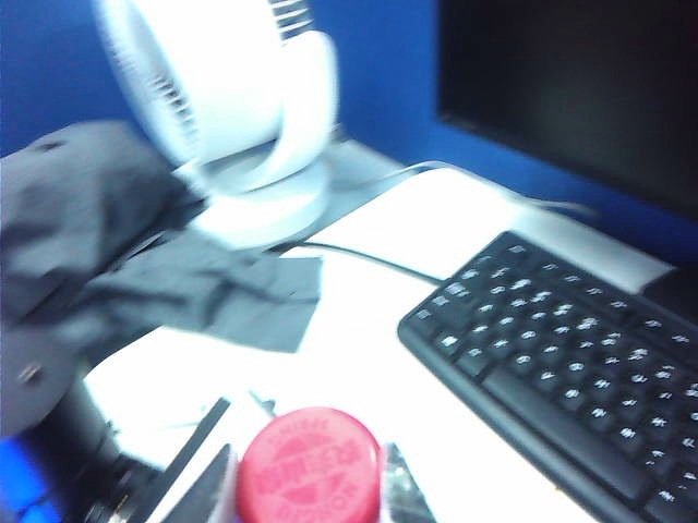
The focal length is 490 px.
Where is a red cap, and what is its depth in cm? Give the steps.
Position in the image: (311, 467)
Edges: (240, 465), (381, 465)
Apparent size = 381 - 240 = 141 px
Actual size ~ 2.7 cm
Depth = focal length * actual size / apparent size = 490 * 2.7 / 141 = 9.4 cm
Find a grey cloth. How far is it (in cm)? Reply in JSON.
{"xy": [91, 193], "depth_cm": 41.9}
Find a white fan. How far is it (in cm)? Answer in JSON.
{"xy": [229, 81], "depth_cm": 44.0}
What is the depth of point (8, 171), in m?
0.385
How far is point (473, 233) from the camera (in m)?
0.500
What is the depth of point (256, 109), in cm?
47.4
